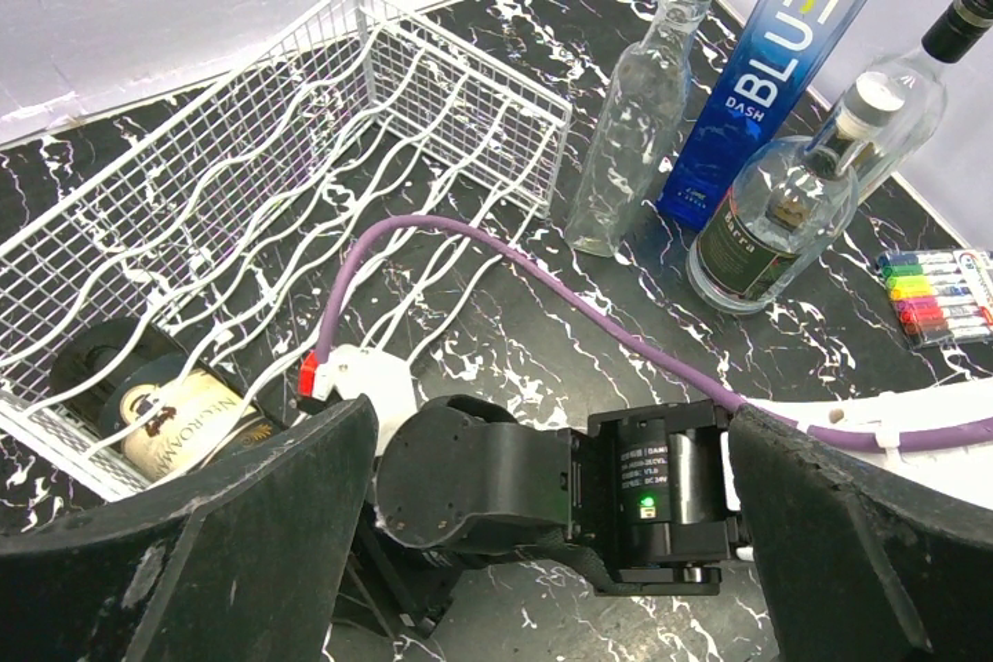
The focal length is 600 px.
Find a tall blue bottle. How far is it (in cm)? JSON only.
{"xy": [793, 31], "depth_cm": 39.4}
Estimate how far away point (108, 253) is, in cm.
48.6
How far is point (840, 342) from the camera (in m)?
0.57
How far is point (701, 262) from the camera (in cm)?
53.5
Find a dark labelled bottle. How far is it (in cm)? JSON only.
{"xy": [179, 433], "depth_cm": 36.2}
